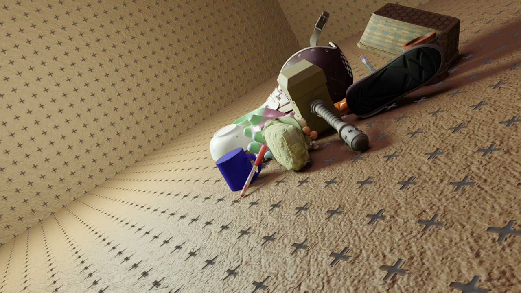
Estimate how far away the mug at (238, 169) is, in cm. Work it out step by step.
Opposite edges: (231, 150), (251, 182)
Real span ≈ 9.5 cm
Span in pixels = √((251 − 231)² + (182 − 150)²) = 38 px
Focal length ≈ 370 px
Depth = focal length × real span / span in pixels = 370 × 9.5 / 38 = 92.5 cm
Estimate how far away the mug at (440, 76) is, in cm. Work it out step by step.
Opposite edges: (417, 37), (441, 81)
Real span ≈ 12.7 cm
Span in pixels = √((441 − 417)² + (81 − 37)²) = 50 px
Depth = focal length × real span / span in pixels = 370 × 12.7 / 50 = 94.0 cm
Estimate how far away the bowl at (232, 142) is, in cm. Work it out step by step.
Opposite edges: (210, 154), (252, 139)
Real span ≈ 14.2 cm
Span in pixels = √((252 − 210)² + (154 − 139)²) = 45 px
Depth = focal length × real span / span in pixels = 370 × 14.2 / 45 = 116.8 cm
